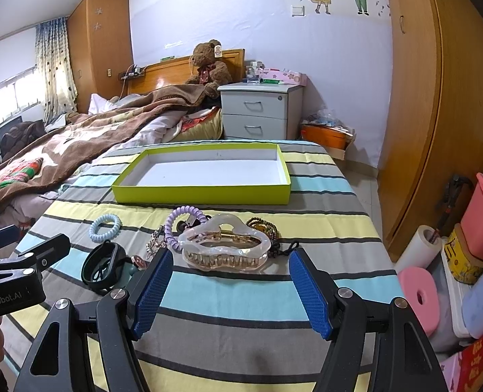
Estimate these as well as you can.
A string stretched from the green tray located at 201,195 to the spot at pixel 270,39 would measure 1469 mm.
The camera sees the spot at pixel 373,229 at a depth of 241 mm.
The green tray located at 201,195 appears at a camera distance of 287 mm.
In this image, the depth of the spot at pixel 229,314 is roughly 163 mm.
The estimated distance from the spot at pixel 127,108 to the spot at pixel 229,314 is 1534 mm.
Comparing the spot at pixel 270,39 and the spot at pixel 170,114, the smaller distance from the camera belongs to the spot at pixel 170,114.
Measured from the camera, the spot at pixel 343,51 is 1011 mm away.
